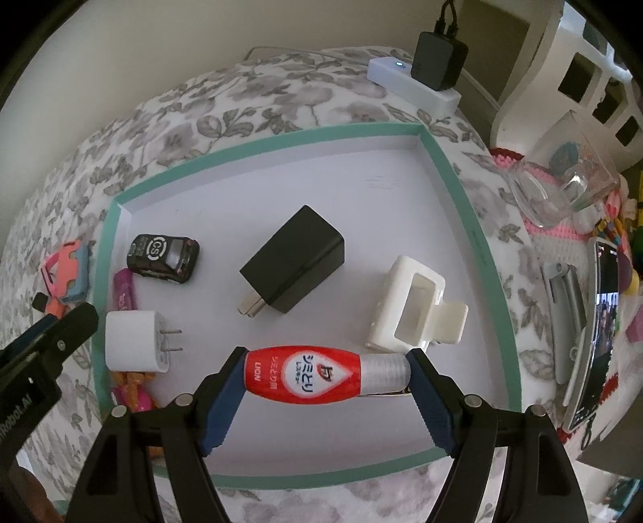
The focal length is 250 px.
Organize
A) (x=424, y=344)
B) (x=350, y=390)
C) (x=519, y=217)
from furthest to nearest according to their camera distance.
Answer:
1. (x=519, y=217)
2. (x=424, y=344)
3. (x=350, y=390)

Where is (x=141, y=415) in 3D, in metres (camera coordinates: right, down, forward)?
(-0.066, 0.047, 0.061)

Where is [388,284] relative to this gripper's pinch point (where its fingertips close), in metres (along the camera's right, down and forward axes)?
(0.034, -0.036, 0.007)

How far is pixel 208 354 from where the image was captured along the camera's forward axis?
14.7 cm

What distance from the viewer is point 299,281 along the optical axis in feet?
0.406

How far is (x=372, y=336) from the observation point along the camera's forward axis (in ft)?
0.401

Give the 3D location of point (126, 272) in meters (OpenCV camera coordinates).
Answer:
(-0.166, -0.009, 0.158)

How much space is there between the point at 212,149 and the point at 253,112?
63 mm

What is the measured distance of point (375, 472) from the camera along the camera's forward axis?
10.5 cm

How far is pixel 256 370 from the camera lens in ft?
0.322

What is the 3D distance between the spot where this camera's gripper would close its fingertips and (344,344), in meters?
0.020

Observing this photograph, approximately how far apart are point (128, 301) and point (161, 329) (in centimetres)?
4.7

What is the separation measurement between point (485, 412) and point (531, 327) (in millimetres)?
136

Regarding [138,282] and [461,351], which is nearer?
[461,351]

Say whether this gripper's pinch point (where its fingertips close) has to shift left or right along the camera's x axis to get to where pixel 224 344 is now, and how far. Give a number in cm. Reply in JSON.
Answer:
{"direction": "left", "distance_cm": 6.7}

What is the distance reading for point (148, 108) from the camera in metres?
0.254

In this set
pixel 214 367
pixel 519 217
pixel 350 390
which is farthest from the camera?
pixel 519 217

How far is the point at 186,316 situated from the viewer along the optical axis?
6.08 inches

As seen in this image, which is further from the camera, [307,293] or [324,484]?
[307,293]

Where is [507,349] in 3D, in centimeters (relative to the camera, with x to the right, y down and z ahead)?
(11.5, 4.2, 12.2)

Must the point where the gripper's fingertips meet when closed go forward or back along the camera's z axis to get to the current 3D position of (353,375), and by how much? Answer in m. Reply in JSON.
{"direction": "back", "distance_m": 0.032}

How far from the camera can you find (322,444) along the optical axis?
13.0 cm

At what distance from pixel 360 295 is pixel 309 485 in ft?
0.389

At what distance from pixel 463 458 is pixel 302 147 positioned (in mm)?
210

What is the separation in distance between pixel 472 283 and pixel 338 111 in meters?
0.205

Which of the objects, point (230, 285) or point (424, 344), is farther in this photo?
point (230, 285)

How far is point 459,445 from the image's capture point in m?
0.056
